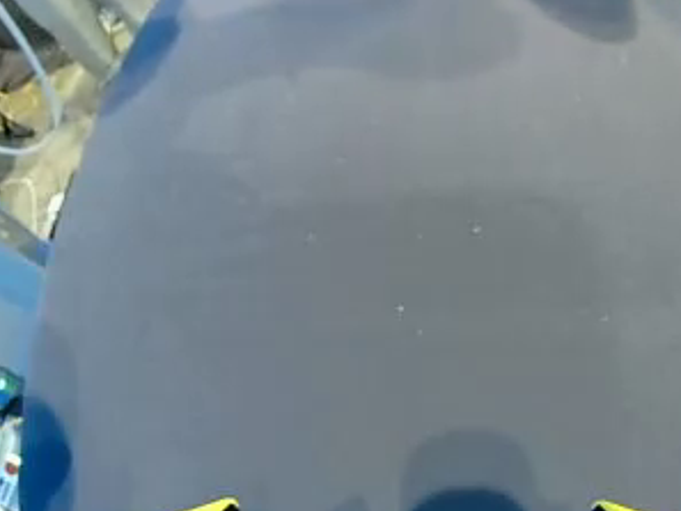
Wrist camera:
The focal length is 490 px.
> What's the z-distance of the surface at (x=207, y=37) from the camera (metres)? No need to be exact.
0.45 metres
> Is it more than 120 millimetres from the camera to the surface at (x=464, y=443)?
Yes
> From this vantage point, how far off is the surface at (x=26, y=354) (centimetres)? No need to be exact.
65 centimetres
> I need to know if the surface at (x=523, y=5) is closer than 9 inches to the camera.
No
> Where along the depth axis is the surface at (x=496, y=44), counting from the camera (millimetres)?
350 millimetres
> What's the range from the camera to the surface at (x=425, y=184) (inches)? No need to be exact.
12 inches
